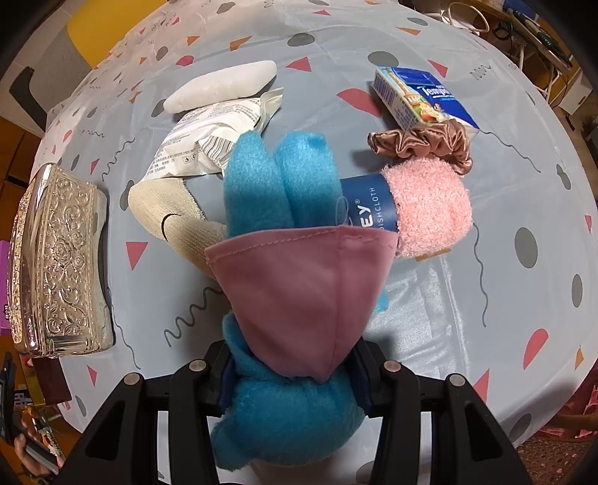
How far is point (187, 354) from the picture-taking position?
14.6 centimetres

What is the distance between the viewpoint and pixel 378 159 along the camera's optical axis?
138mm

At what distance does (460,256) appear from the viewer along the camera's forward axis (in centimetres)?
12.0

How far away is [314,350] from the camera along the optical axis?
79 millimetres

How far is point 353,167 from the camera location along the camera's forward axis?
5.55 inches

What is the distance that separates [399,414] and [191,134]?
0.641 ft

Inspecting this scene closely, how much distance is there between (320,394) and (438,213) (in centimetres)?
9.9

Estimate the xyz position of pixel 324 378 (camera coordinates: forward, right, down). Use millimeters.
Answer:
(83, 13, 47)

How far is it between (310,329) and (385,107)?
174 mm

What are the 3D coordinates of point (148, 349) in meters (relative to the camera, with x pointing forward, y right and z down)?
(0.154, -0.121, 0.074)

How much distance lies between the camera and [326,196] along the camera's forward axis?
0.085 meters

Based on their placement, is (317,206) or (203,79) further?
(203,79)

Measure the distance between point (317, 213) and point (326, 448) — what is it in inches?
4.09

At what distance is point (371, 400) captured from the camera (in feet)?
0.211

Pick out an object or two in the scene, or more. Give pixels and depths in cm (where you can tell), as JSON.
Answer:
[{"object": "ornate silver box", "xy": [60, 261]}, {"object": "brown satin scrunchie", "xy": [422, 144], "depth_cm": 8.9}, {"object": "blue label", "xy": [382, 202], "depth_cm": 9.9}, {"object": "beige bandage roll", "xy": [176, 216], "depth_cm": 11.7}, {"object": "white wrapper packet", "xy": [209, 138], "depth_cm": 13.1}, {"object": "pink skirt", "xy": [295, 284], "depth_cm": 7.1}]

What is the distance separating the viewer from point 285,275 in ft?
0.231

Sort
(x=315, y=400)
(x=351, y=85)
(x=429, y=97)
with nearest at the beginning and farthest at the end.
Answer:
1. (x=315, y=400)
2. (x=429, y=97)
3. (x=351, y=85)

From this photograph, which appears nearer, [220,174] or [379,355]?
[379,355]
